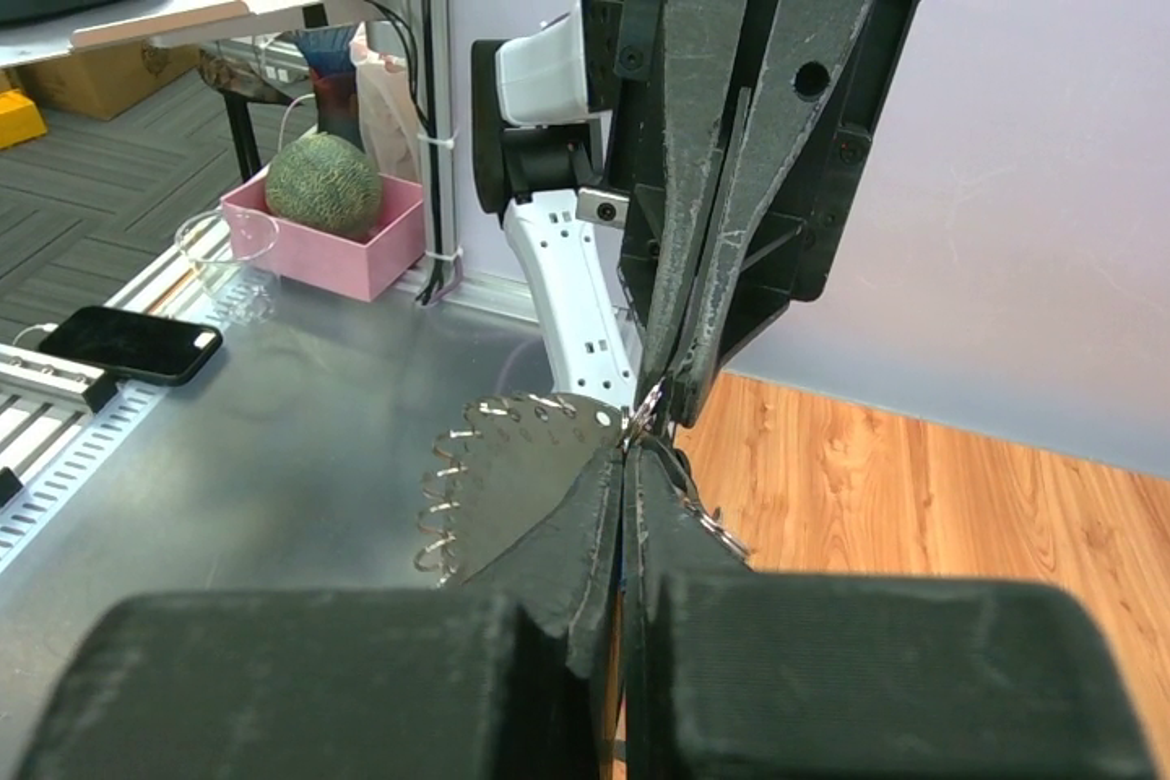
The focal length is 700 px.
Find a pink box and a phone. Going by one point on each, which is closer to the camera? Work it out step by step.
Pink box: at (327, 260), depth ≈ 72.3 cm
Phone: at (155, 350), depth ≈ 65.6 cm
Comparison: 65.6 < 72.3
Answer: phone
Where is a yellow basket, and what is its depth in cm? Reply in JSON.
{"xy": [5, 121], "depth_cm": 217.9}
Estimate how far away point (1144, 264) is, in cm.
64.7
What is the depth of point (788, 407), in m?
0.748
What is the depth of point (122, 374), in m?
0.638
